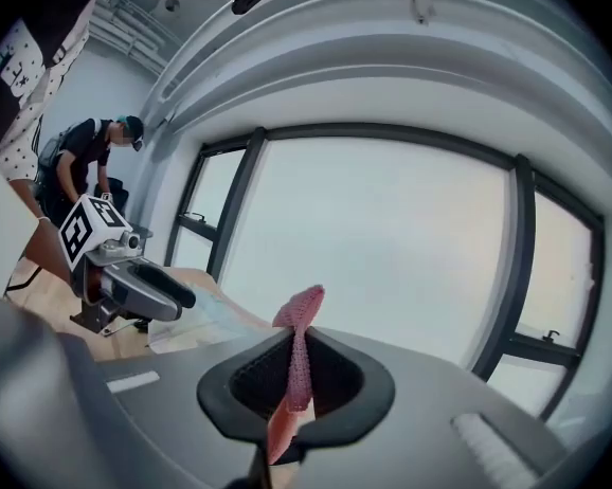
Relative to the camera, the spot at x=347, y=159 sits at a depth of eighty-four centimetres.
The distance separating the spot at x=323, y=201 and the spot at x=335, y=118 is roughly fifty centimetres.
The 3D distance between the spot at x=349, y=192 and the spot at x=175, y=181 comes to one hundred seventy-eight centimetres.
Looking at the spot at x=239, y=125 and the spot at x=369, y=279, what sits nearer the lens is the spot at x=369, y=279.
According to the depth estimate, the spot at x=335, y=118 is seventy-eight centimetres from the camera.
